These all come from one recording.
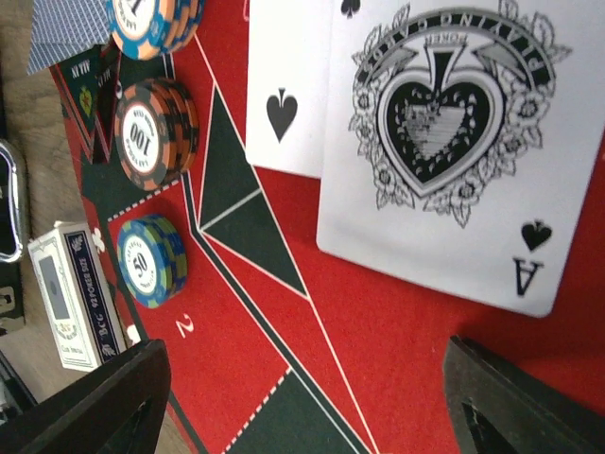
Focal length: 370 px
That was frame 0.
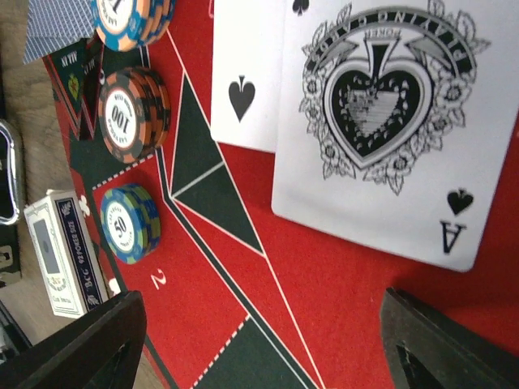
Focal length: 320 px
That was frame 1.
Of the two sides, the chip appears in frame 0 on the left.
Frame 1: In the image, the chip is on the left.
